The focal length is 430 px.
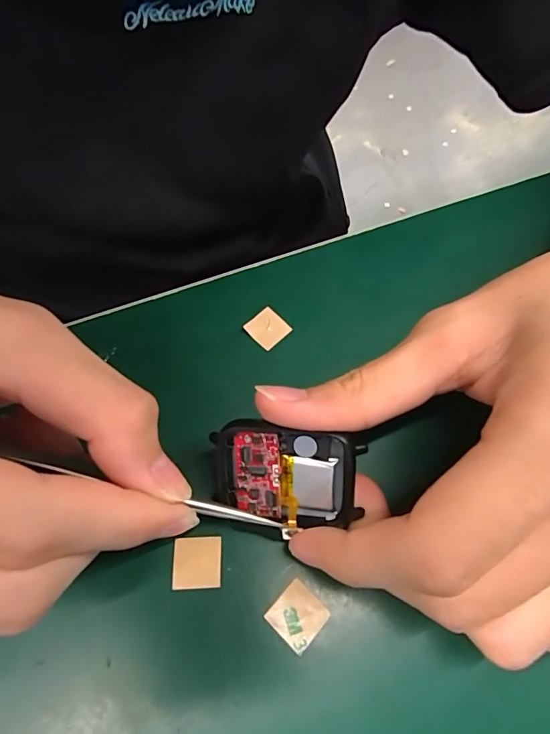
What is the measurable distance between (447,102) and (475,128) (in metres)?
0.139

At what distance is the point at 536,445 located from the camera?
0.302 ft

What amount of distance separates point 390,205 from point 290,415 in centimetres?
131.6

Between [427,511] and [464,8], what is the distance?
0.834 feet

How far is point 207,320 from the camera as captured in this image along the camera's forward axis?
0.621 ft

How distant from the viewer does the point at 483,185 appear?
134.0cm

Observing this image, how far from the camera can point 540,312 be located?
4.66 inches

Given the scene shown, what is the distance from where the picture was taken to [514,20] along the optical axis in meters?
0.216

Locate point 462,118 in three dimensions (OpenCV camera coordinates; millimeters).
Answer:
(649, -859, 1503)

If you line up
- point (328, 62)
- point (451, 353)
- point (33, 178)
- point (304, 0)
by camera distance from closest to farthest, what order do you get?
point (451, 353)
point (304, 0)
point (328, 62)
point (33, 178)

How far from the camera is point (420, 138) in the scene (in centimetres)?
143.4

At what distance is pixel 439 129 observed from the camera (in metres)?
1.474

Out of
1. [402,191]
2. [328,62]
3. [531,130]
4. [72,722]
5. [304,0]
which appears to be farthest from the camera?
[531,130]

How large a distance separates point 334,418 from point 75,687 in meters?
0.176

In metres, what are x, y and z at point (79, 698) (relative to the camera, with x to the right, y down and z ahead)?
(-0.085, 0.144, 0.189)

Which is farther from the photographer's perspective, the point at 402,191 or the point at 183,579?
the point at 402,191

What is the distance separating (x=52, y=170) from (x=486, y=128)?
5.385ft

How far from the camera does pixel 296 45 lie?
23.8cm

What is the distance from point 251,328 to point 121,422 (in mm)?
81

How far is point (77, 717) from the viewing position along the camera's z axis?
18.4 centimetres

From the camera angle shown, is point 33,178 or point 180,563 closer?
point 180,563

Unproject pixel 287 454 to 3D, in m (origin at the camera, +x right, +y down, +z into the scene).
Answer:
(0.004, 0.027, 0.136)
